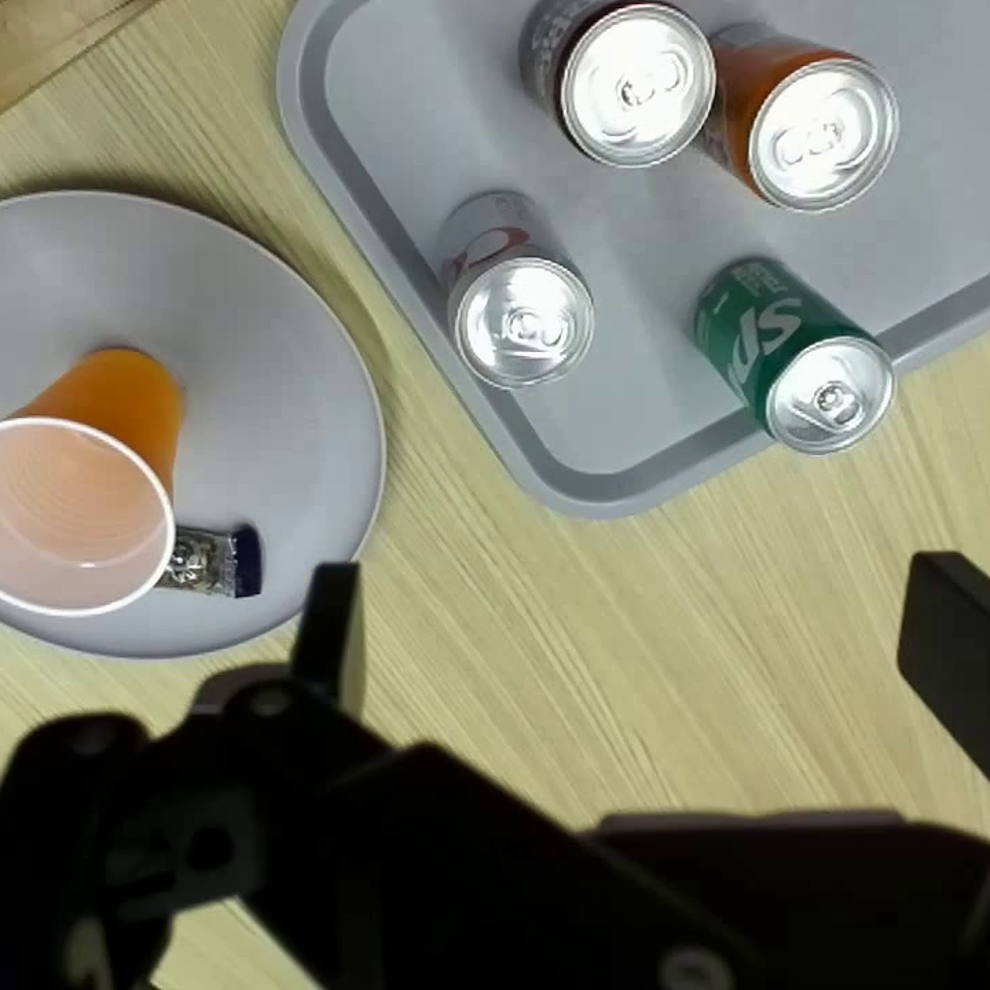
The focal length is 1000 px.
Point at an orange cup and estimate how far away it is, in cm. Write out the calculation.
Position in the image: (54, 486)
Edges: (22, 408), (146, 590)
Apparent size = √((146 − 22)² + (590 − 408)²) = 220 px
Actual size ≈ 9.2 cm
Depth = focal length × actual size ÷ apparent size = 1000 × 9.2 ÷ 220 = 41.8 cm
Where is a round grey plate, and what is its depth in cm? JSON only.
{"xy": [66, 272], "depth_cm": 47.2}
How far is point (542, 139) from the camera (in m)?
0.457
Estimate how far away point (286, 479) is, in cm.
53.3
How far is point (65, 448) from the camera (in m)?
0.442
